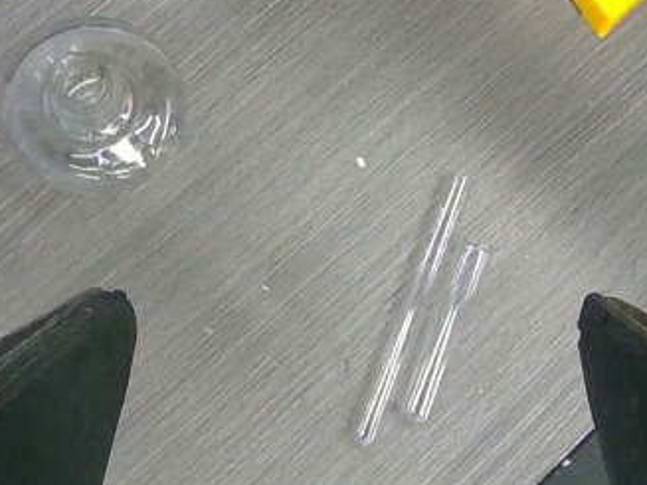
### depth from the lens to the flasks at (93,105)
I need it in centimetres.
31.8 centimetres.

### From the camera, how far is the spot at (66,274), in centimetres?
38.1 centimetres.

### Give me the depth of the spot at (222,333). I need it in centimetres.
38.9 centimetres.

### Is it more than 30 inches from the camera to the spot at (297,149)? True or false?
False.

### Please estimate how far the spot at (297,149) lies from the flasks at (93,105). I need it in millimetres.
113 millimetres.

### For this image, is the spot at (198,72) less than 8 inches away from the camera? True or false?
False.

